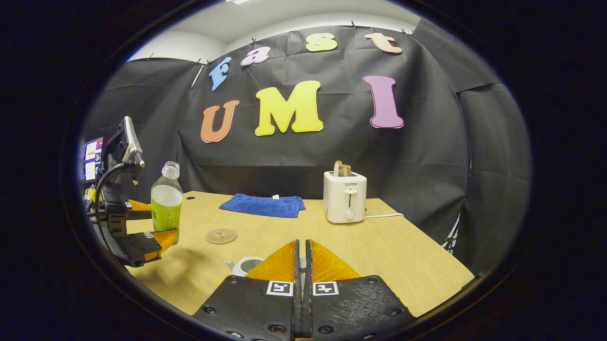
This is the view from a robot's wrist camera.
Q: Does the light wooden tabletop at pixel (379, 246) lie beyond 5 inches of the camera?
A: Yes.
Q: Is it the teapot at pixel (244, 265) or the folded blue cloth at pixel (262, 205) that's farther from the camera?
A: The folded blue cloth.
Q: What depth would a depth sensor at the camera report for pixel (270, 228), in inches? Roughly is fine. Spell it out.
A: Seventeen inches.
Q: is the coaster at pixel (221, 235) closer than 7 inches to the camera
A: No.
Q: Checking: how far is pixel (271, 118) from my camera right now, in inches? Roughly is fine. Spell it out.
A: Twenty-eight inches.
Q: Quick one: depth of pixel (420, 117), in inches? Roughly is fine. Spell it out.
A: Nineteen inches.
Q: How much is the distance from pixel (420, 117) to the light wooden tabletop at pixel (379, 246), in inches? Roughly is fine. Spell it out.
A: Twenty-five inches.
Q: What's the distance to pixel (365, 85) from the camera position, in inches? Roughly is fine. Spell it out.
A: Twenty-one inches.
